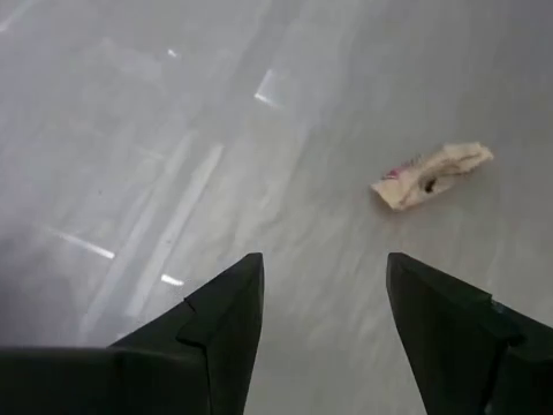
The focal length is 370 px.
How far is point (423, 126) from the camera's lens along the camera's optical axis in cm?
24.4

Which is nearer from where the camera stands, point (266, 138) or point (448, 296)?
point (448, 296)

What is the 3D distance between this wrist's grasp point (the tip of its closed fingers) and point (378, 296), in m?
0.113

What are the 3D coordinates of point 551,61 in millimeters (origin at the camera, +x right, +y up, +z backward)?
(217, 115, -283)

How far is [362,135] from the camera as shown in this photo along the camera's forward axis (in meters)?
0.233

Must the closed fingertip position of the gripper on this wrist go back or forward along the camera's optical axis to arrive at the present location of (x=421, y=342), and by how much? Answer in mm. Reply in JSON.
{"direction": "back", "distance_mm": 25}

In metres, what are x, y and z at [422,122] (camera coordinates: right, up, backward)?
(0.097, 0.056, -0.244)

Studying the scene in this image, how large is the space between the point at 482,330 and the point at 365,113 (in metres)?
0.196

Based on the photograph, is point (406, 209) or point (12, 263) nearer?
point (12, 263)

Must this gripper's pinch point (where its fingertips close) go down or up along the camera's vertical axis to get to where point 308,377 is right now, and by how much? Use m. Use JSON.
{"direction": "down", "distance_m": 0.068}

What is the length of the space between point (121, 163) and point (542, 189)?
27.1cm

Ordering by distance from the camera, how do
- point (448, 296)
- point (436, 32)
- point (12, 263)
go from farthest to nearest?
point (436, 32)
point (12, 263)
point (448, 296)

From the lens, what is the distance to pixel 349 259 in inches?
8.29

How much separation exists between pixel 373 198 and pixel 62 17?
204mm

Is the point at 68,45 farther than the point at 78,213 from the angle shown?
Yes

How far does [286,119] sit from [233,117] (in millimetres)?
32

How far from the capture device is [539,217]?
9.61 inches

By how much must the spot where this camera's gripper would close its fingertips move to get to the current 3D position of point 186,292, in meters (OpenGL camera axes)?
(-0.061, -0.022, -0.081)

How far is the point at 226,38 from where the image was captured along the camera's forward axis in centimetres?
23.0

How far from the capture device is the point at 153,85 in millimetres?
214

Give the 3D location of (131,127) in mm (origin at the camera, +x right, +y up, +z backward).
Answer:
(-78, 43, -205)

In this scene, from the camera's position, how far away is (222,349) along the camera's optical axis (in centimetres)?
6.6

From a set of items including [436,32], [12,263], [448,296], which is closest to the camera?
[448,296]

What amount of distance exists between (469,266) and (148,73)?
223mm

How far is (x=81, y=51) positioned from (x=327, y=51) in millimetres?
146

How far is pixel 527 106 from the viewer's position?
26.7cm

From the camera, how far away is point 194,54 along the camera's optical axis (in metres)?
0.223
